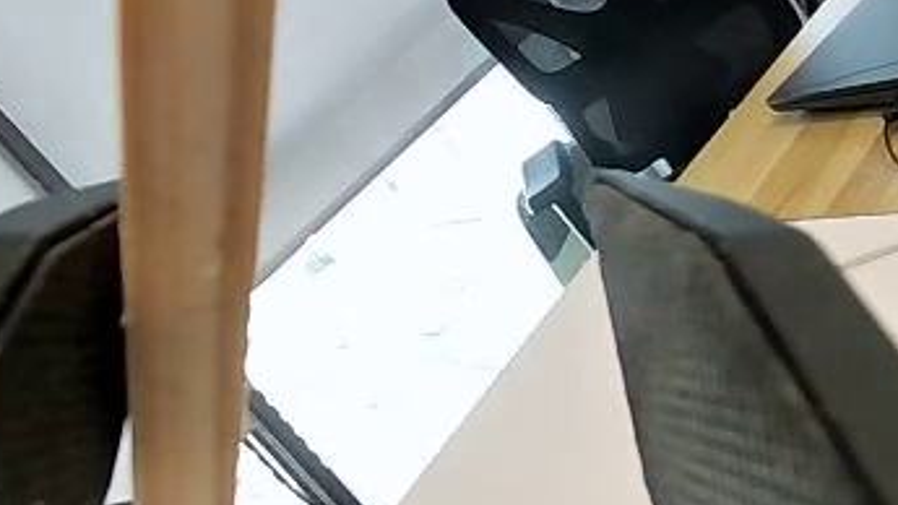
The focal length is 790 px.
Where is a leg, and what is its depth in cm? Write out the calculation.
Location: (193, 256)
Opposite edges: (120, 248), (258, 258)
Size in pixels = √((258 - 120)² + (258 - 248)²) = 138 px
Actual size ≈ 1.2 cm
Depth = focal length × actual size / size in pixels = 790 × 1.2 / 138 = 6.9 cm
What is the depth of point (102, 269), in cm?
8.1
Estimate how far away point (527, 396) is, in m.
0.61
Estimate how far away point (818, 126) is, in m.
0.67
